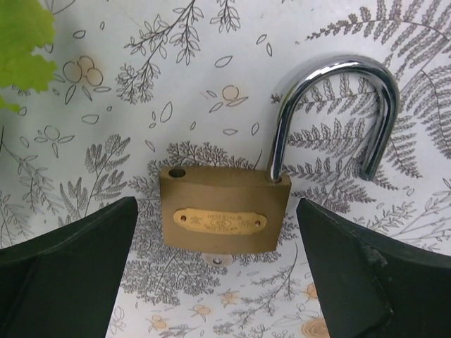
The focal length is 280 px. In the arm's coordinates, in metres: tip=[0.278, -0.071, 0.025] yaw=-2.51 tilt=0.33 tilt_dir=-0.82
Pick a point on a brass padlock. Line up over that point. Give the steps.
Brass padlock: at (221, 209)
Spot straight below the gripper: (217, 204)
Error right in the picture ≈ 0.003 m
Error up in the picture ≈ 0.002 m
Picture right, in the arm's axes = (cos(yaw), sin(yaw)) = (cos(-2.51), sin(-2.51)) = (-0.807, -0.590)
Picture up, in the arm's axes = (-sin(yaw), cos(yaw)) = (0.590, -0.807)
Move = error right × picture right + error up × picture up = 0.003 × (-0.807, -0.590) + 0.002 × (0.590, -0.807) = (-0.001, -0.003) m
Target = tip + move = (0.278, -0.071) + (-0.001, -0.003) = (0.277, -0.074) m
Length of the move = √((-0.001)² + (-0.003)²) = 0.003 m
Already lined up (within 0.02 m)? 0.003 < 0.02, so yes
